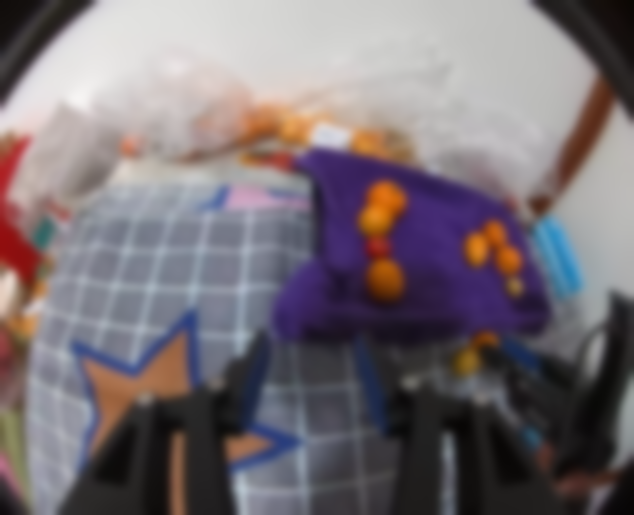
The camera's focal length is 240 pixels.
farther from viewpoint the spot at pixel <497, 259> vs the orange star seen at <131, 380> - the spot at pixel <497, 259>
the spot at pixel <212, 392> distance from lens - 2.7 in
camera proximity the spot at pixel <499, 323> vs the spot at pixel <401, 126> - the spot at pixel <499, 323>
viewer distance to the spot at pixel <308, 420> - 5.8 in
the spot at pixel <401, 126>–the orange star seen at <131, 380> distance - 17.6 in
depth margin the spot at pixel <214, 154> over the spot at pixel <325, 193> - 1.9 in
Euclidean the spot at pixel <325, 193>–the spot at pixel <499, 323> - 8.6 in
